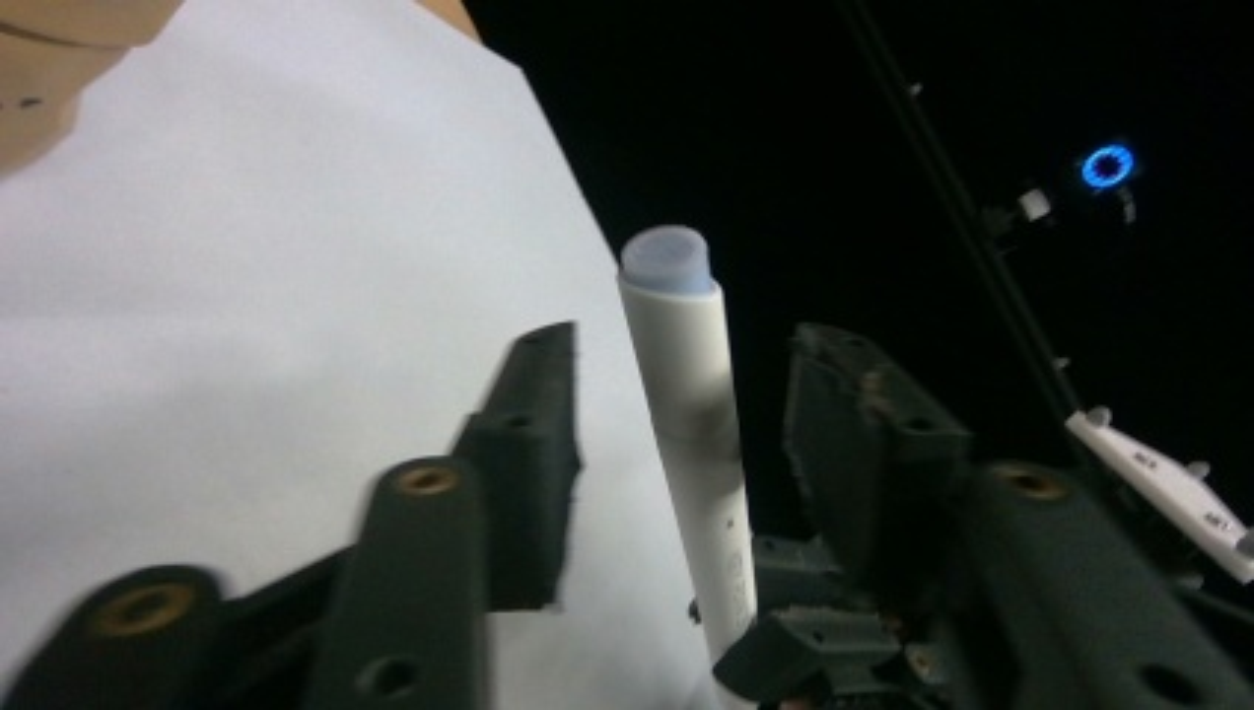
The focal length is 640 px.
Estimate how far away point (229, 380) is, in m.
0.184
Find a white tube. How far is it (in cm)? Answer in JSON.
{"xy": [672, 294], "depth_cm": 7.8}
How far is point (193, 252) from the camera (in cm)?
19.3
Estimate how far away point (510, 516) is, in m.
0.075
